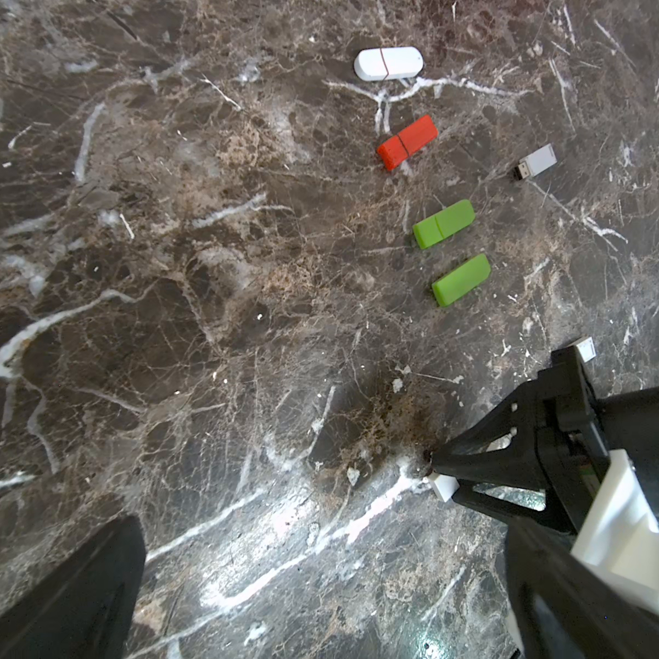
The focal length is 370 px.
side offset from the jaws to the red drive at x=410, y=140 - right by 2.6 in
forward gap from the jaw tips along the approach axis to the red drive at x=410, y=140 - 9.1 in
the red drive at x=410, y=140 up/down from approach axis (gripper frame) - up by 3.2 in
